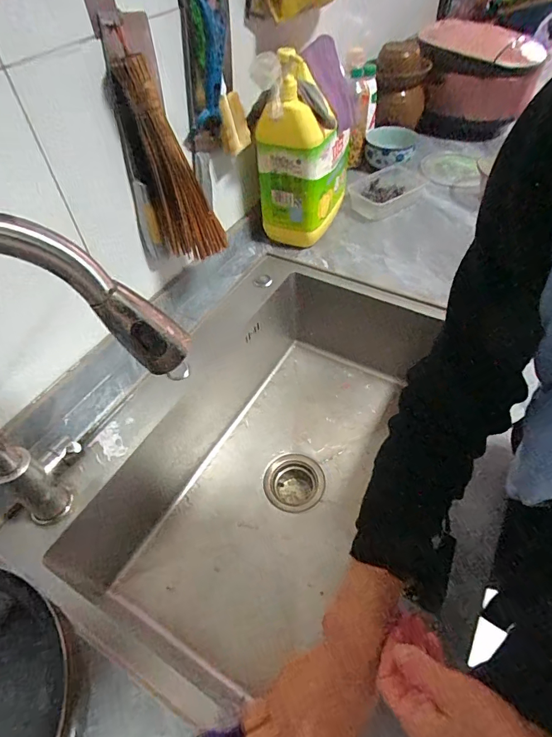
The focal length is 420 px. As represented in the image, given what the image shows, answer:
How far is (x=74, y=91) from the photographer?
1.712ft

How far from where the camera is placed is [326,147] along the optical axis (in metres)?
0.730

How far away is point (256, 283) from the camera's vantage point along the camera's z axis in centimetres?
80.2

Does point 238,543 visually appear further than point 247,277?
No

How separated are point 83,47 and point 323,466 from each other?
2.263 ft

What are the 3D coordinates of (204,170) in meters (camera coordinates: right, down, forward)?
(-0.120, -0.334, 0.706)

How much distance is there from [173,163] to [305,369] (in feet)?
1.576

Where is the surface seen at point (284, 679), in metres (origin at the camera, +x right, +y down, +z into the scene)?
(0.008, 0.273, 0.367)

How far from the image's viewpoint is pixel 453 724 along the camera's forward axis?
11.08 inches

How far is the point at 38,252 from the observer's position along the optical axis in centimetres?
30.5

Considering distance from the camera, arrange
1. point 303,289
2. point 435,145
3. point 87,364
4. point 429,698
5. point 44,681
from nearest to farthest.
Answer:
point 429,698, point 44,681, point 87,364, point 303,289, point 435,145

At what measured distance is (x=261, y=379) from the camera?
89.5cm

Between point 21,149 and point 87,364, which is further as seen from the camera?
point 87,364

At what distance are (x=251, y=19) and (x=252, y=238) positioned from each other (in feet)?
1.179

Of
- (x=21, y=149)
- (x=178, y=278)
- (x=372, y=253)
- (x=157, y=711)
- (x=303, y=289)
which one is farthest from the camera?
(x=303, y=289)

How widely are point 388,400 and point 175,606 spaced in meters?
0.526

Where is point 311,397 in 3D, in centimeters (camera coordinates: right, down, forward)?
(7.5, 6.0, 87.0)

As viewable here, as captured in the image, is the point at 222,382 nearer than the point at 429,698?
No

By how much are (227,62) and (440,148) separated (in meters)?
0.631

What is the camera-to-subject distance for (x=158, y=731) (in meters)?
0.392

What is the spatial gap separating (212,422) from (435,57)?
1.001 metres

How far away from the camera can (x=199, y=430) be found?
0.738m

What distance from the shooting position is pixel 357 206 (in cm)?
92.5
